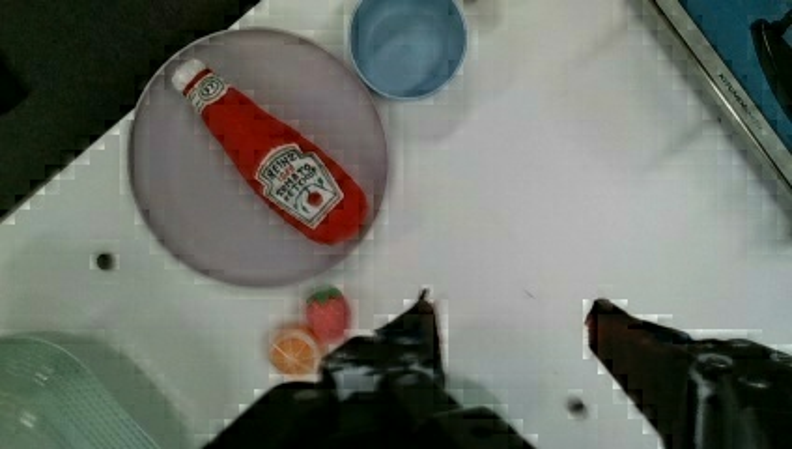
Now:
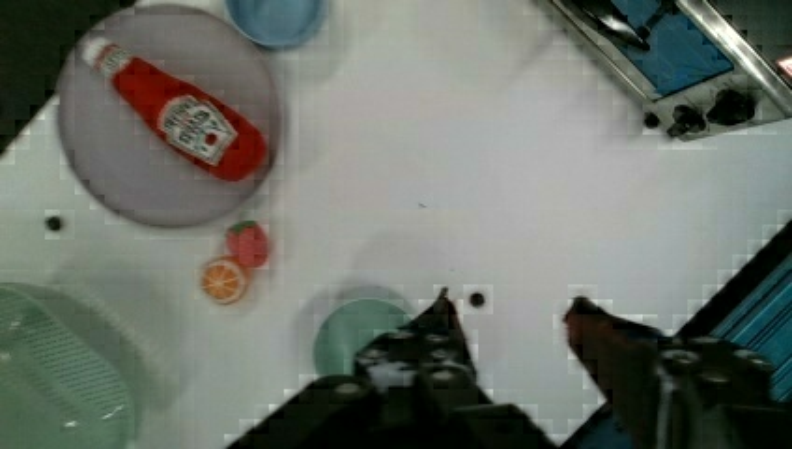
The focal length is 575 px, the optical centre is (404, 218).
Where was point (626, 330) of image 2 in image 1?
on the gripper
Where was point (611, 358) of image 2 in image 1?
on the gripper
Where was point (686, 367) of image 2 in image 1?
on the gripper
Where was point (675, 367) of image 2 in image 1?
on the gripper
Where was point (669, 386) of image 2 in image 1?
on the gripper
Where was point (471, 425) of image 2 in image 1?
on the gripper
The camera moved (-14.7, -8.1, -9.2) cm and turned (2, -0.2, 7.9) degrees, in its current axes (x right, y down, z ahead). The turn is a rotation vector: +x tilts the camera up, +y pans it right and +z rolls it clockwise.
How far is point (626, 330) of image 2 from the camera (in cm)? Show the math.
In image 1: it moves with the camera, so can't triangulate
Depth by eye ≈ 14.3 cm
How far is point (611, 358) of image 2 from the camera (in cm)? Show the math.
In image 1: it moves with the camera, so can't triangulate
Depth by eye ≈ 14.4 cm
